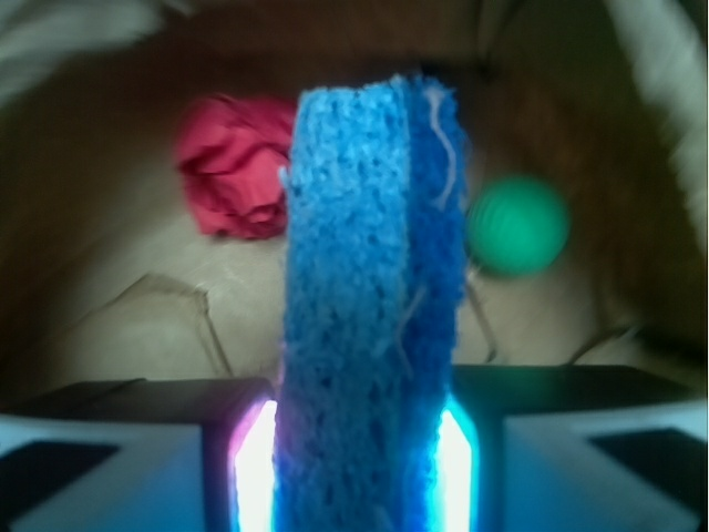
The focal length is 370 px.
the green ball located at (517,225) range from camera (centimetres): 13.7
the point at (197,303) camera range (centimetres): 15.0
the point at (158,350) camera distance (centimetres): 14.7
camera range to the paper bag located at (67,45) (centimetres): 7.7
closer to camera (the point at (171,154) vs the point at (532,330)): point at (171,154)
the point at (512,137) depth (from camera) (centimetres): 16.1
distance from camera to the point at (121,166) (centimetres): 13.0
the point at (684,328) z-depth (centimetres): 13.2
